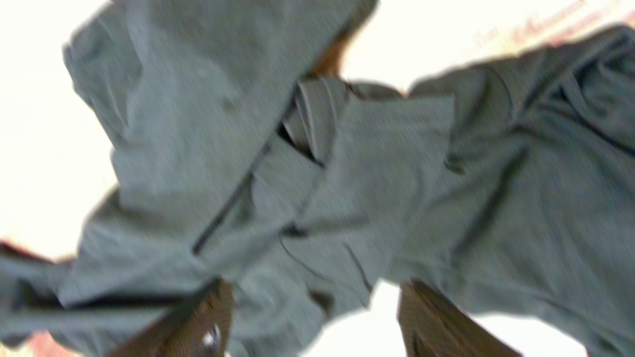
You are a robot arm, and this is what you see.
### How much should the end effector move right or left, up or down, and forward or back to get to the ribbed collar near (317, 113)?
right 0.001 meters, up 0.029 meters and forward 0.107 meters

